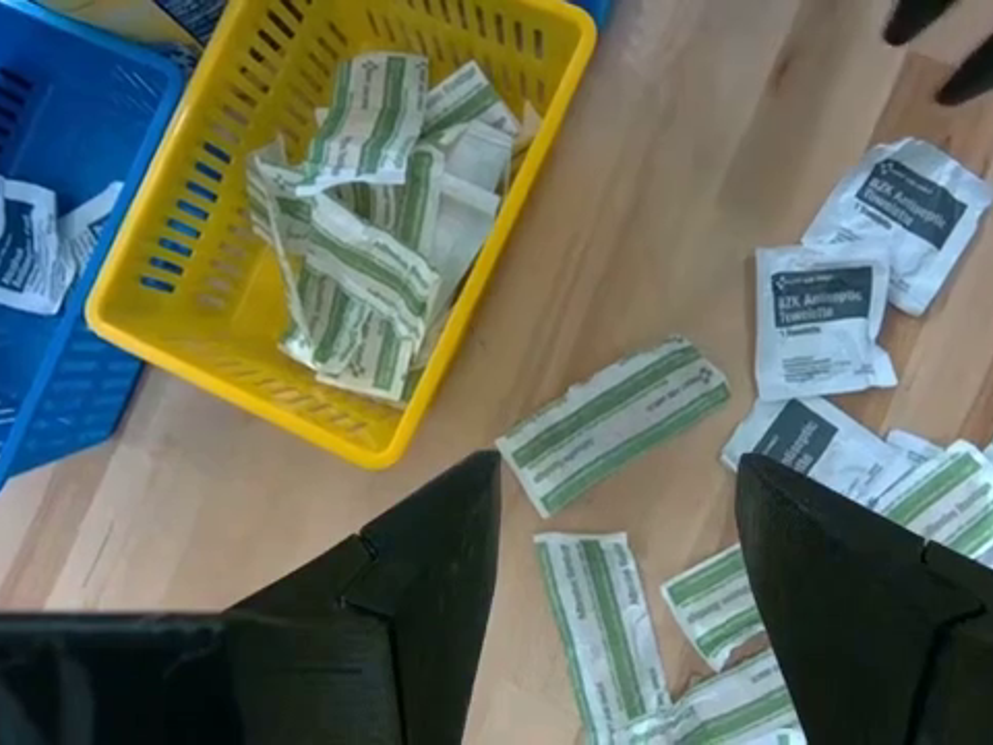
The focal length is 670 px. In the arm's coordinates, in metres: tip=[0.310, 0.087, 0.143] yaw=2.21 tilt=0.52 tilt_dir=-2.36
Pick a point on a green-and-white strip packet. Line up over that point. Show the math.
Green-and-white strip packet: at (636, 404)
Going straight down, the gripper lands at: (625, 490)
Offset right in the picture ≈ 0.004 m
Offset up in the picture ≈ 0.031 m
Picture right, in the arm's axes = (cos(yaw), sin(yaw)) = (cos(2.21), sin(2.21)) = (-0.597, 0.803)
Picture up, in the arm's axes = (-sin(yaw), cos(yaw)) = (-0.803, -0.597)
Move = offset right · picture right + offset up · picture up = 0.004 · (-0.597, 0.803) + 0.031 · (-0.803, -0.597) = (-0.027, -0.015) m
Goal = tip + move = (0.310, 0.087) + (-0.027, -0.015) = (0.283, 0.072) m
Distance to move = √((-0.027)² + (-0.015)²) = 0.031 m
Already lined up (within 0.02 m)? 0.031 ≥ 0.02, so no
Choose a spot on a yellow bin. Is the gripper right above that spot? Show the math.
Yellow bin: at (185, 303)
Going straight down, the gripper lands at: (625, 490)
Offset right in the picture ≈ -0.155 m
Offset up in the picture ≈ 0.067 m
Picture right, in the arm's axes = (cos(yaw), sin(yaw)) = (cos(2.21), sin(2.21)) = (-0.597, 0.803)
Picture up, in the arm's axes = (-sin(yaw), cos(yaw)) = (-0.803, -0.597)
Move = offset right · picture right + offset up · picture up = -0.155 · (-0.597, 0.803) + 0.067 · (-0.803, -0.597) = (0.039, -0.164) m
Goal = tip + move = (0.310, 0.087) + (0.039, -0.164) = (0.349, -0.077) m
Distance to move = √(0.039² + (-0.164)²) = 0.169 m
Lined up (within 0.02 m)? 0.169 ≥ 0.02, so no
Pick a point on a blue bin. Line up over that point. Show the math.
Blue bin: at (38, 102)
Going straight down, the gripper lands at: (625, 490)
Offset right in the picture ≈ -0.234 m
Offset up in the picture ≈ 0.156 m
Picture right, in the arm's axes = (cos(yaw), sin(yaw)) = (cos(2.21), sin(2.21)) = (-0.597, 0.803)
Picture up, in the arm's axes = (-sin(yaw), cos(yaw)) = (-0.803, -0.597)
Move = offset right · picture right + offset up · picture up = -0.234 · (-0.597, 0.803) + 0.156 · (-0.803, -0.597) = (0.014, -0.281) m
Goal = tip + move = (0.310, 0.087) + (0.014, -0.281) = (0.324, -0.194) m
Distance to move = √(0.014² + (-0.281)²) = 0.281 m
Already lined up (within 0.02 m)? 0.281 ≥ 0.02, so no
